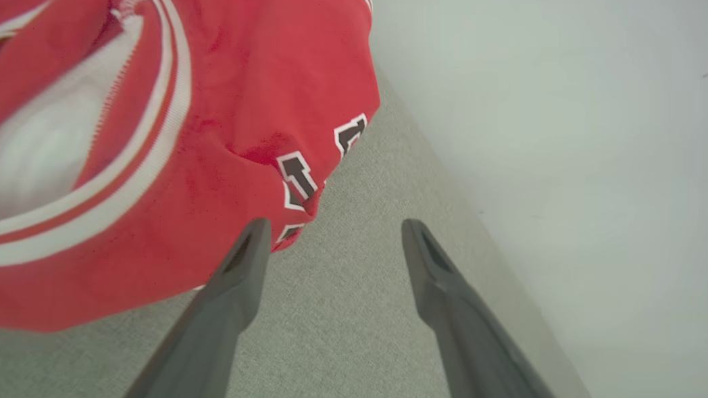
- How far is the spot at pixel (620, 238) from me, looking through this camera? Reply in plain English.
- I'd say 57.6 cm.
- Estimate how far from the lens the spot at pixel (46, 221) is. Reply in plain English.
- It's about 8.9 cm away.
- Can you tell how far the spot at pixel (679, 211) is from the camera? Reply in plain English.
- Roughly 50.7 cm from the viewpoint.
- how far away is the spot at pixel (633, 165) from the camera in this shot
Reply in plain English.
- Approximately 48.6 cm.
- Distance of the spot at pixel (679, 211) relative to the spot at pixel (633, 165)? Reply in plain English.
- Straight line: 11.5 cm.
- whats closer to the camera the spot at pixel (419, 27) or the spot at pixel (138, 253)
Reply in plain English.
- The spot at pixel (138, 253) is in front.
